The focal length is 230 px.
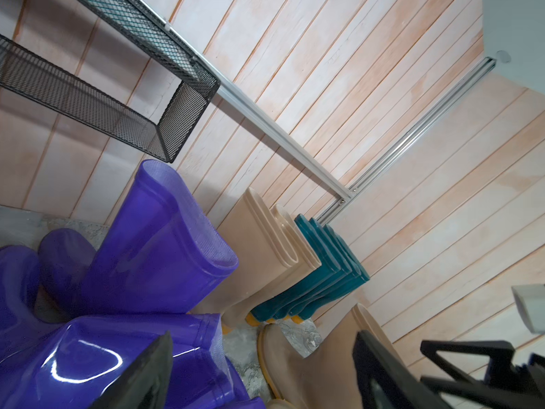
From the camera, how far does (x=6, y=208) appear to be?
0.366 m

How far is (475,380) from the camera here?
0.243m

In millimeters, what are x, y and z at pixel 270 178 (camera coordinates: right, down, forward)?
(-8, -68, 677)

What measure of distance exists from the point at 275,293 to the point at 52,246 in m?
0.373

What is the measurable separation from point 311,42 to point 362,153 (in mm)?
421

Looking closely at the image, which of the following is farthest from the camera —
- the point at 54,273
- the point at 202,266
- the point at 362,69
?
the point at 362,69

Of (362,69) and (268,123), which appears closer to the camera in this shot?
(268,123)

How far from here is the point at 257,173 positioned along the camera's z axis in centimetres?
64.2

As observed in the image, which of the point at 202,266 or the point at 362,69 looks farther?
the point at 362,69

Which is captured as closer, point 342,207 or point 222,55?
point 222,55

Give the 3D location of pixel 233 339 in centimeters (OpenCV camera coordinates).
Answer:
(-8.8, 28.3, 50.8)

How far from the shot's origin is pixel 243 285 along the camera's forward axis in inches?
15.72

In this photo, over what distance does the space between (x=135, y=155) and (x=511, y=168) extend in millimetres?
969

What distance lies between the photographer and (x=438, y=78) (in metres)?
0.746

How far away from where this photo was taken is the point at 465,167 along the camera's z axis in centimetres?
74.2

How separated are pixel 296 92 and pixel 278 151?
0.470 ft

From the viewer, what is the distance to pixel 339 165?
2.611 ft

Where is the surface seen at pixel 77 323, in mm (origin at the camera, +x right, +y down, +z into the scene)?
(-191, 109, 217)

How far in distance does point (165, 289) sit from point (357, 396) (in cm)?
42.5

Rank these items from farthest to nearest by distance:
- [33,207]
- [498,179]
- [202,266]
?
[498,179], [33,207], [202,266]

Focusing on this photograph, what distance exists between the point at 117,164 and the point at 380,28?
0.632 metres

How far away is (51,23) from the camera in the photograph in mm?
292

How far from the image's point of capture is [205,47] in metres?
0.398
